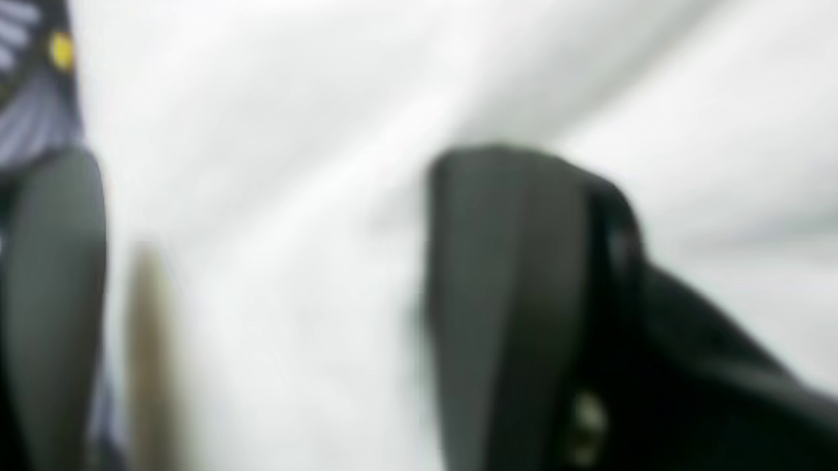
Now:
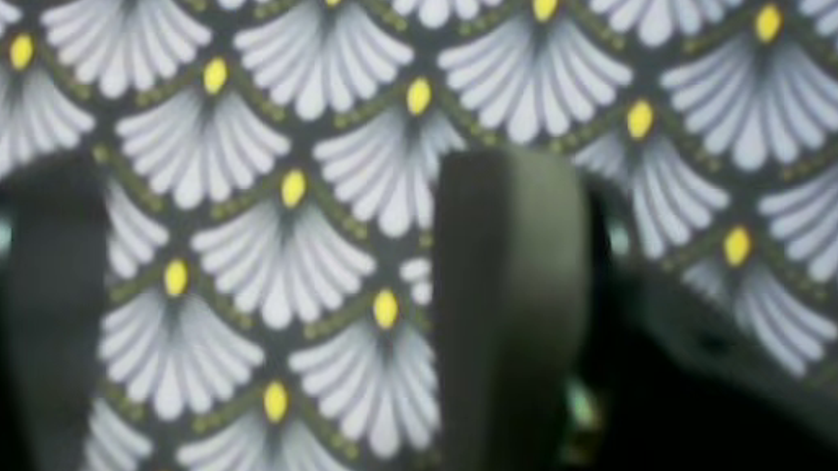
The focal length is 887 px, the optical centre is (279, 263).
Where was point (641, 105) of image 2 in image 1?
out of view
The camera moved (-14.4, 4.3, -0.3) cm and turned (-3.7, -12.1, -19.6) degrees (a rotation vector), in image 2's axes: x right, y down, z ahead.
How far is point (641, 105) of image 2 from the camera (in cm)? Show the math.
Match in image 1: out of view, so can't triangulate
Depth by eye: about 15.7 cm
